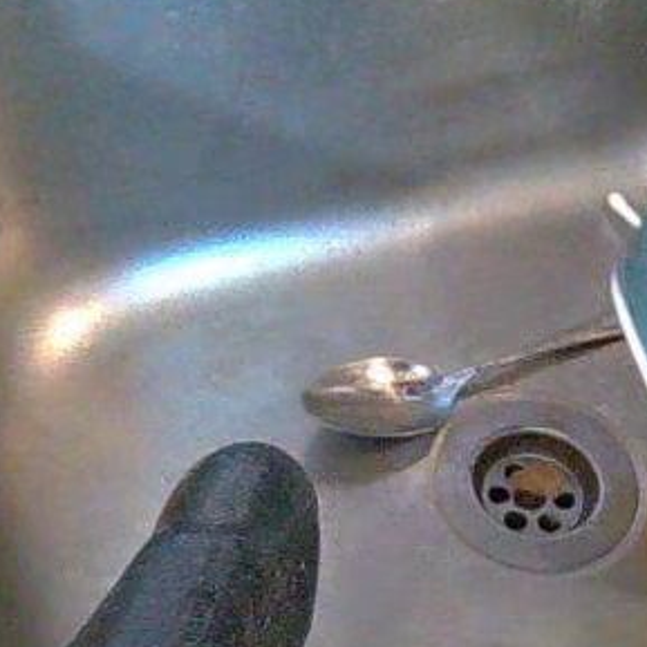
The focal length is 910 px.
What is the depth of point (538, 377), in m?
0.390
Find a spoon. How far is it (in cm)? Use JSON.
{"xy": [386, 397], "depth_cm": 35.9}
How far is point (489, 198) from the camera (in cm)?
42.2
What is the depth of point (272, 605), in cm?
8.3
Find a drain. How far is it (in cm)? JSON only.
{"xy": [533, 480], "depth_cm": 36.9}
